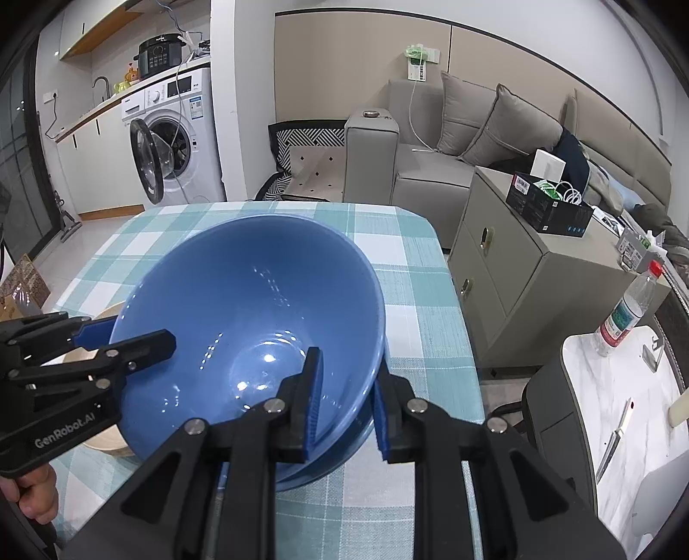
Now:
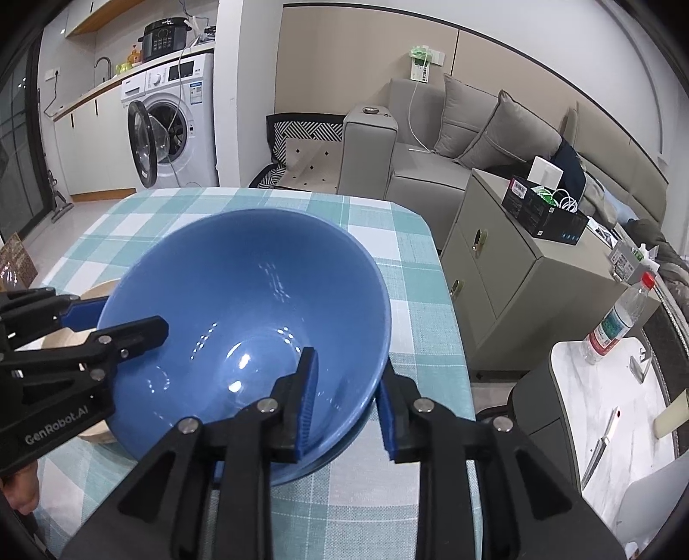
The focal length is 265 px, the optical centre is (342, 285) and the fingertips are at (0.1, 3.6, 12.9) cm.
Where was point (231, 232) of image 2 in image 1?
[233, 242]
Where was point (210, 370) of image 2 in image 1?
[218, 378]
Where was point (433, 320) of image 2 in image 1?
[441, 323]
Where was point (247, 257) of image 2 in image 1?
[249, 266]
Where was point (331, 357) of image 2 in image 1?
[335, 359]
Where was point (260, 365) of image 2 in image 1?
[267, 369]
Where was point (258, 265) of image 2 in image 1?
[260, 273]
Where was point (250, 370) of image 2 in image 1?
[257, 375]
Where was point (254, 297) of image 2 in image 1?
[256, 305]
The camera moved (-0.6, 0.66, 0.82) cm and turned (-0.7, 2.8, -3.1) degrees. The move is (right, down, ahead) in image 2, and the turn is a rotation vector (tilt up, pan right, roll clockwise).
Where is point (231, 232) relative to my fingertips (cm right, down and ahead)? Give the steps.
In image 1: (233, 242)
Lens distortion: too large to triangulate
Depth ≈ 17.3 cm
Right of the camera ≈ -7.9 cm
Down from the camera ≈ -3.8 cm
From the fingertips = (right, down, depth) − fingertips = (-7.9, -3.8, 17.3) − (0.1, 3.6, 12.9) = (-8.0, -7.4, 4.4) cm
Between the fingers? no
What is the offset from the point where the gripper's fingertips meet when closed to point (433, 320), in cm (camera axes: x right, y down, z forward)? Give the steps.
In image 1: (441, 323)
Lens distortion: small
With the camera's turn undone = (441, 323) rotated by (0.7, -2.8, 3.1) degrees = (424, 324)
Shift in x = 424 − 433 = -9 px, too small to triangulate
Depth ≈ 29.0 cm
Right of the camera ≈ 10.5 cm
Down from the camera ≈ 3.9 cm
From the fingertips = (right, down, depth) − fingertips = (10.5, 3.9, 29.0) − (0.1, 3.6, 12.9) = (10.4, 0.3, 16.1) cm
Between the fingers? no
